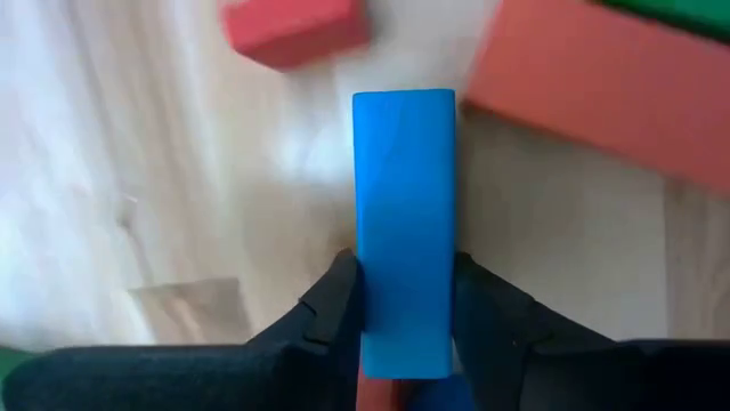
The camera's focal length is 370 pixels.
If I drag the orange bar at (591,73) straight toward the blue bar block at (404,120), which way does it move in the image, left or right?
left

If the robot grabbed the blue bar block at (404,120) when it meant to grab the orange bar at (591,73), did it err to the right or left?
left

